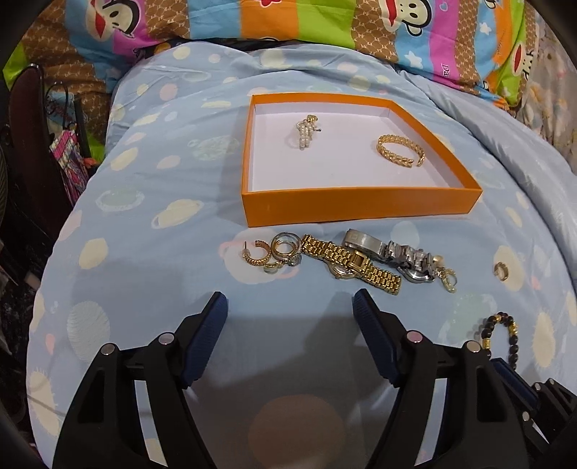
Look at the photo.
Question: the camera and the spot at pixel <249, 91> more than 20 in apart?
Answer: No

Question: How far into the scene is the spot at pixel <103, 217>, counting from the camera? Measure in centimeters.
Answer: 16 cm

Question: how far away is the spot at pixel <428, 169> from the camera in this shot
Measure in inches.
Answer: 8 in

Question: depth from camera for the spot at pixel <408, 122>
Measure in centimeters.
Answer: 24 cm

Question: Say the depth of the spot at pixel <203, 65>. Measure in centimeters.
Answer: 39 cm

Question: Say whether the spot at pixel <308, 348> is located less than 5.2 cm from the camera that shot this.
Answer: No

